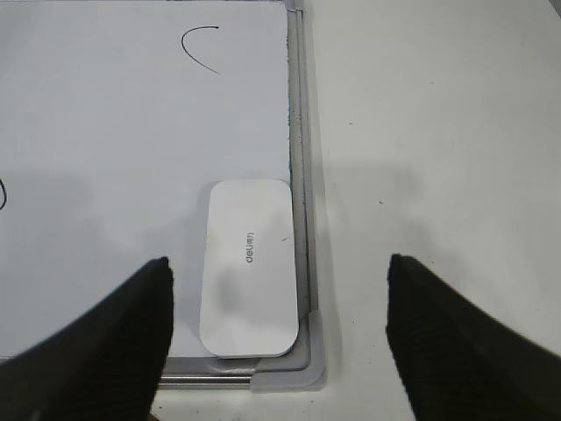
Find the distance between point (283, 212) and the camera. Answer in inches. A rough figure will do. Don't use digits.

Twelve inches

Find the distance between point (46, 299) and the camera. Answer in inches. A rough figure will do. Don't use digits.

Twelve inches

Find the distance between point (288, 343) and the camera. Answer in inches. A rough figure will do. Don't use digits.

Ten inches

Find the distance between point (89, 320) and the camera. Answer in inches. A rough figure will do. Don't use digits.

Three inches

Find the distance between point (416, 319) and the camera. Answer in inches. A rough figure will do. Don't use digits.

Four inches

Find the distance between point (103, 229) and the camera. Answer in inches. A rough figure will do. Don't use digits.

Thirteen inches

